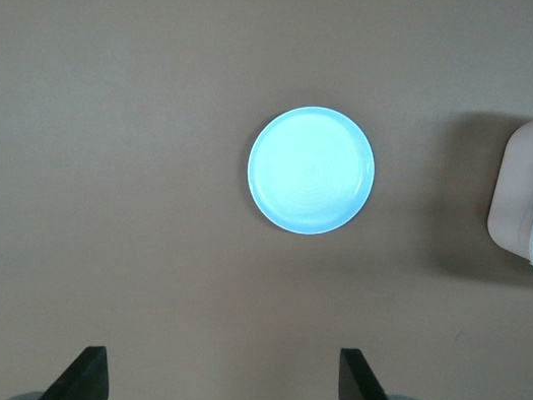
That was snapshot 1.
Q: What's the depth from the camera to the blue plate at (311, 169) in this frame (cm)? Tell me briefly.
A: Depth: 59.3 cm.
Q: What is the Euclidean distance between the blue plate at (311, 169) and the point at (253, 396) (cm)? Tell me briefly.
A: Estimated: 38.3 cm.
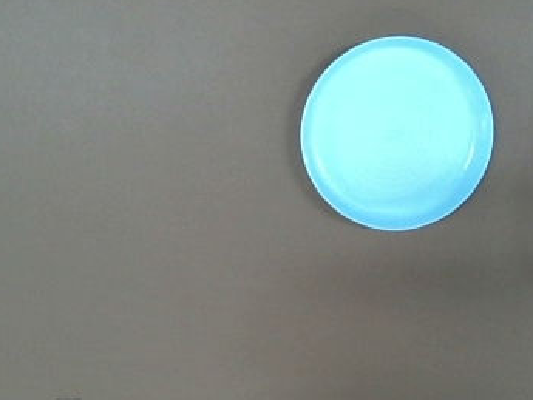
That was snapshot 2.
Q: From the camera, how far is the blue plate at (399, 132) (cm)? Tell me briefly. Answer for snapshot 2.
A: 58.0 cm.
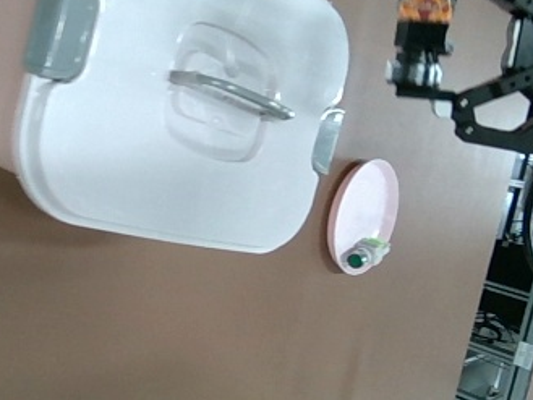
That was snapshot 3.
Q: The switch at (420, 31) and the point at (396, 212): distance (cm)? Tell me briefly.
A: Straight line: 69.0 cm.
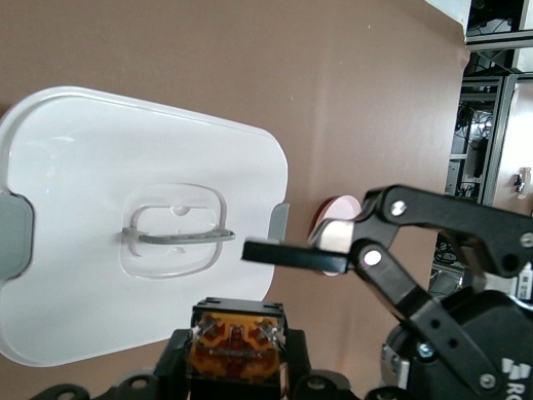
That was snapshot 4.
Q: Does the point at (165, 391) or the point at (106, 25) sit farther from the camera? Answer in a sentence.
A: That would be the point at (106, 25).
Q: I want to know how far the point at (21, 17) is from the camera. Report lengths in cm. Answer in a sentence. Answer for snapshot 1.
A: It's about 54.7 cm away.
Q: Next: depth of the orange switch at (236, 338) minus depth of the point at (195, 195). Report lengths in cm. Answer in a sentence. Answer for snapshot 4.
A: I'd say -27.7 cm.
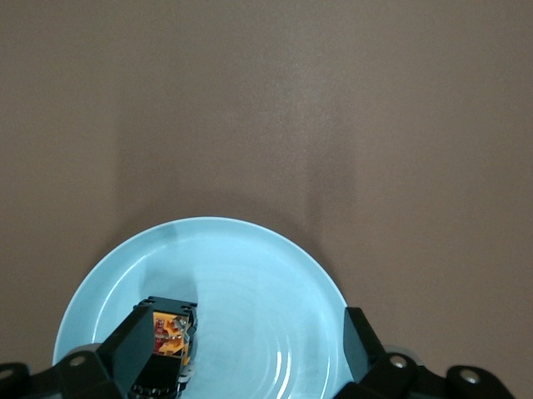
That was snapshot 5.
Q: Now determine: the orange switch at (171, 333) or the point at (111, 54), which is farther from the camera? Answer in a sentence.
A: The point at (111, 54), it's more distant.
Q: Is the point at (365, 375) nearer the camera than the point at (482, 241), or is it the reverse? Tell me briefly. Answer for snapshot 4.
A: The point at (482, 241).
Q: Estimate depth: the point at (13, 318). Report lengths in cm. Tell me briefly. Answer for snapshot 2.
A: Roughly 62.8 cm.
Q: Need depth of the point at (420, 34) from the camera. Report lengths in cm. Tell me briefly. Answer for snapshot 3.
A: 41.0 cm or so.
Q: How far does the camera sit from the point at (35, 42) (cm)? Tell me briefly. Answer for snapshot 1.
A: Estimated at 55.2 cm.
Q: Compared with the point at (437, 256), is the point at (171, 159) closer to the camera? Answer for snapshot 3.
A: yes
